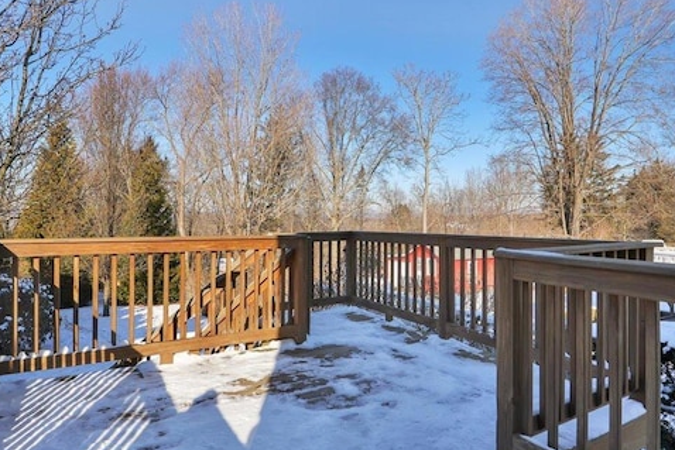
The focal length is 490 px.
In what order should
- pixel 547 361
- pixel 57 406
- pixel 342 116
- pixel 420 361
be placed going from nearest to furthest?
pixel 547 361, pixel 57 406, pixel 420 361, pixel 342 116

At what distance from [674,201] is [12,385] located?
24.9 meters

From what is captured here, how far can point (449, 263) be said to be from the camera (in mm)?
4412

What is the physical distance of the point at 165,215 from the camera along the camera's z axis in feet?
52.7

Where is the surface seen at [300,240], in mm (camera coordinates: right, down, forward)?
(-330, 141, 4249)

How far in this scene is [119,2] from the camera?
433 cm

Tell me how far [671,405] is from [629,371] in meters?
1.14

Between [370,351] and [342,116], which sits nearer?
[370,351]

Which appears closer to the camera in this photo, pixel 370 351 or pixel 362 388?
pixel 362 388

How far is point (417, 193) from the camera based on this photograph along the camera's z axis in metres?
21.4

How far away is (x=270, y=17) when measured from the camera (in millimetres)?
14459

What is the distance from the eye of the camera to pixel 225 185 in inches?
572

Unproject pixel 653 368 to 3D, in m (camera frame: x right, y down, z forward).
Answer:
(1.02, 0.47, 1.59)

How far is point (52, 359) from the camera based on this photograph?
130 inches

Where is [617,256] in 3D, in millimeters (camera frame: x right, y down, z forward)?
(1609, 183, 2836)

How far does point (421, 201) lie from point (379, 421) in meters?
19.2

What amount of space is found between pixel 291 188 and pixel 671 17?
12.5 m

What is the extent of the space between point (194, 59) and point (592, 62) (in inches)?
486

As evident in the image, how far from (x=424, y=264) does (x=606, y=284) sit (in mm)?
3001

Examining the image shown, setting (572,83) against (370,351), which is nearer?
(370,351)

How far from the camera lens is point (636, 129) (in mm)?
15754

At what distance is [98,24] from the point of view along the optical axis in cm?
433

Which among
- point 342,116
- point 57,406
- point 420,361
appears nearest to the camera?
point 57,406
